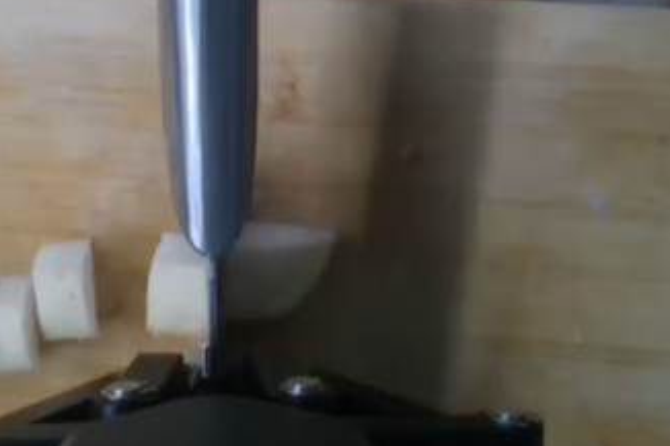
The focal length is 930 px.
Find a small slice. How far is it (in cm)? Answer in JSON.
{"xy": [13, 325], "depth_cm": 25.2}
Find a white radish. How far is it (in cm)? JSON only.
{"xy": [64, 259], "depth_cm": 25.7}
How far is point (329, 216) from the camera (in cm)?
27.2
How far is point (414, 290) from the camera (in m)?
0.27
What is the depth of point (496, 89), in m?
0.27
